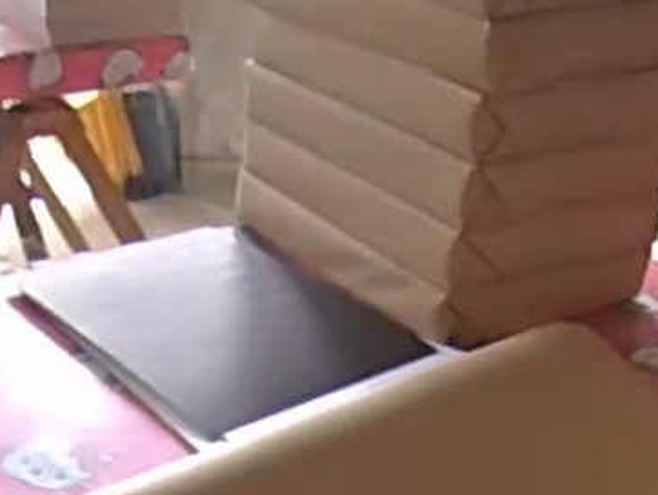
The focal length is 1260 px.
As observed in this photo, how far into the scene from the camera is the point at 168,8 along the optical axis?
232.5cm

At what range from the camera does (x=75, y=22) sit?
216.4 centimetres

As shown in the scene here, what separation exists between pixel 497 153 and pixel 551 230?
11.7 centimetres

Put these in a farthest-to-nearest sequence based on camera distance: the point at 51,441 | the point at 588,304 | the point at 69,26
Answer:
the point at 69,26, the point at 588,304, the point at 51,441

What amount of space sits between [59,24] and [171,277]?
1006 millimetres

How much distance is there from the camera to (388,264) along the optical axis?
122.1 centimetres

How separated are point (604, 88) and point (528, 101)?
102 millimetres

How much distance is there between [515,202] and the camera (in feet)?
3.679

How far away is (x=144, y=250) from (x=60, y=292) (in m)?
0.131

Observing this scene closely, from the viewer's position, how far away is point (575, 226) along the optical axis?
3.931 ft

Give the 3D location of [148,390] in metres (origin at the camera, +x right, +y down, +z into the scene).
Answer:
(-0.157, 0.124, 1.084)

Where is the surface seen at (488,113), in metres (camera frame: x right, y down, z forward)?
(0.133, -0.111, 1.082)

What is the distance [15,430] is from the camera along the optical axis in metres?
1.010

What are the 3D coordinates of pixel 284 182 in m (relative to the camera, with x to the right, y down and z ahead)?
(-0.049, -0.069, 1.374)

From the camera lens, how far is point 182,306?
3.980 ft

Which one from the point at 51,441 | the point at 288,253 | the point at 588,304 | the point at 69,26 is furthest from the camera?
the point at 69,26

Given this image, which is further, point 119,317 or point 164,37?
point 164,37

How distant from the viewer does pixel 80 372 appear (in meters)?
1.106

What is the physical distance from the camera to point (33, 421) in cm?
102.5

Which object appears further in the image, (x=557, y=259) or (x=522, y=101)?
(x=557, y=259)

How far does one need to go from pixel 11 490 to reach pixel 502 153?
0.496m

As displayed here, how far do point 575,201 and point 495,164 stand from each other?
4.76 inches

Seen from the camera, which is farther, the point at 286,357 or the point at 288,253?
the point at 288,253
